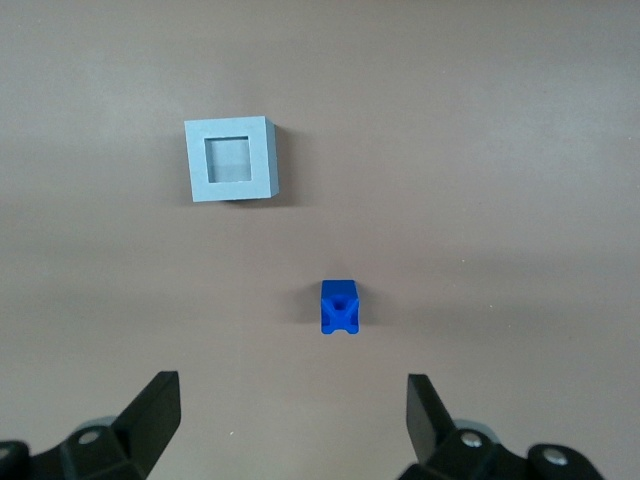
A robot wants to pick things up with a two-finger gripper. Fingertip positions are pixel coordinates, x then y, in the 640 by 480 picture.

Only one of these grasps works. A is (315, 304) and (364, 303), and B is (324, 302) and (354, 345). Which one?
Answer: A

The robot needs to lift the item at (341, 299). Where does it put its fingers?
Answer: [[313, 309], [365, 308]]

